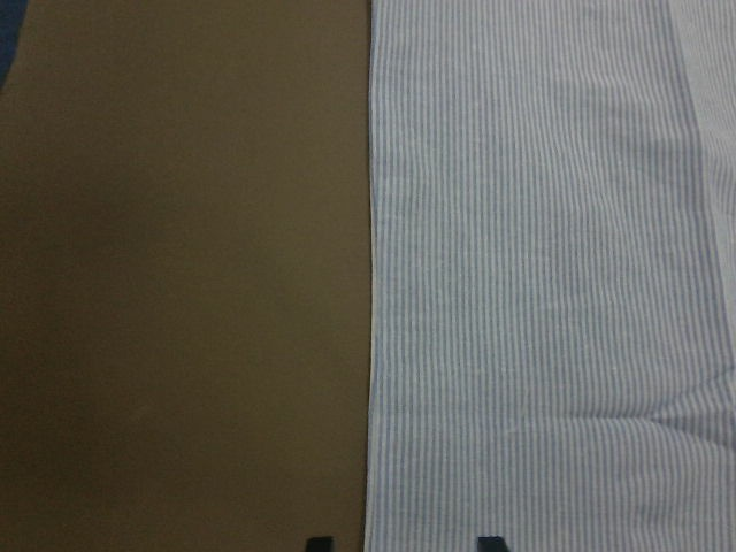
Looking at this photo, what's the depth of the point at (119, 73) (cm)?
Close to 21.5 cm.

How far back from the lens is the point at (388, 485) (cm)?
I'd say 19.2 cm.

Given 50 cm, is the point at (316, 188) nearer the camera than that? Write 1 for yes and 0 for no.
1

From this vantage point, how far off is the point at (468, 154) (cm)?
Estimated at 23.3 cm.

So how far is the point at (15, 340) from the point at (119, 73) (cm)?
That's roughly 11.1 cm.

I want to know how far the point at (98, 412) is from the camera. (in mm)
Roughly 184 mm from the viewpoint.

